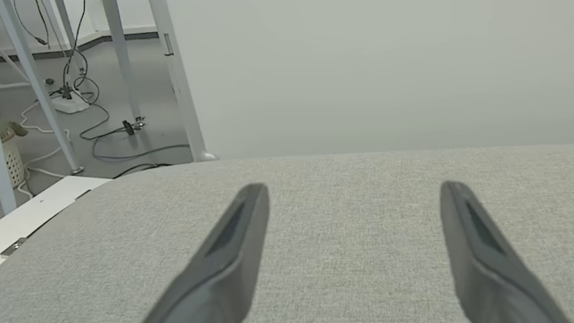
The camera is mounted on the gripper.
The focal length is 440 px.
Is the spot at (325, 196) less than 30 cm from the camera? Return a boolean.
false

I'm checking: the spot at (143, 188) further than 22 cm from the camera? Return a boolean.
true

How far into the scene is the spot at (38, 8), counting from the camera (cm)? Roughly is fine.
It's roughly 270 cm from the lens.

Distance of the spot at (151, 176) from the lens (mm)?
The camera is 520 mm from the spot at (151, 176).

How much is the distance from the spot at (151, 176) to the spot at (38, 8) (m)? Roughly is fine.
The distance is about 2.69 m.

